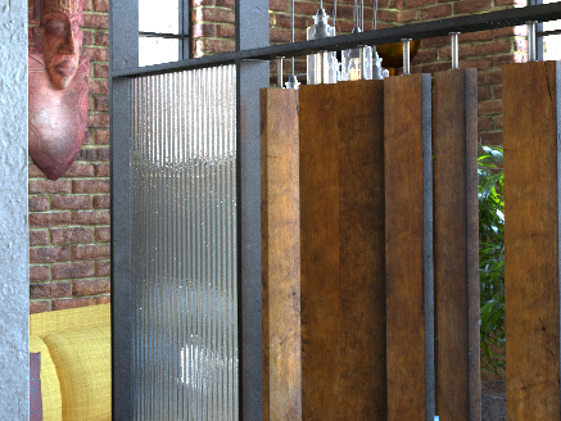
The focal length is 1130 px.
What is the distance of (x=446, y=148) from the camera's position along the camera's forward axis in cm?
126

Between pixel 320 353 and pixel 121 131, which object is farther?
pixel 121 131

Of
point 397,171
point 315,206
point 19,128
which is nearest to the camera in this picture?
point 397,171

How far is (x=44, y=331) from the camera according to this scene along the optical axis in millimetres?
4052

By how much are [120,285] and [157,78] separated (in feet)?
1.09

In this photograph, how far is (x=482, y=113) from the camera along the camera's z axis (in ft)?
16.7

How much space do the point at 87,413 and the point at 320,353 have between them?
268 centimetres

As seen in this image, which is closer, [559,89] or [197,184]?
[559,89]

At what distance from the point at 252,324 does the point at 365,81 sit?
1.24 feet

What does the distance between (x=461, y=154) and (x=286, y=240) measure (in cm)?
33

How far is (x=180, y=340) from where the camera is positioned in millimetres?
1684

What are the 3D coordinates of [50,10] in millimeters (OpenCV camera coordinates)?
(-862, -749, 4158)

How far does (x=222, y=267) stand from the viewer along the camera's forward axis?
1599 millimetres

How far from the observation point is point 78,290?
4.38 meters

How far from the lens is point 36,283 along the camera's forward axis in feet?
14.0

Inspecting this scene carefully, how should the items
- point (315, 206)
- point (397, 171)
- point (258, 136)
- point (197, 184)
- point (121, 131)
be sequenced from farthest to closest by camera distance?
point (121, 131) → point (197, 184) → point (258, 136) → point (315, 206) → point (397, 171)

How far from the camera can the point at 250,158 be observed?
59.8 inches

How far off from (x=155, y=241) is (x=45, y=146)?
2604mm

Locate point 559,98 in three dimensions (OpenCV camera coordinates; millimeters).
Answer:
(274, -112, 1151)

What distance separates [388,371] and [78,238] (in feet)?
10.4

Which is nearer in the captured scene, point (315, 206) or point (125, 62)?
point (315, 206)

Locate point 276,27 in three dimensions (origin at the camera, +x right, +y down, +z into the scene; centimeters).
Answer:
(-2, -81, 500)

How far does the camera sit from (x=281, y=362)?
4.84 feet
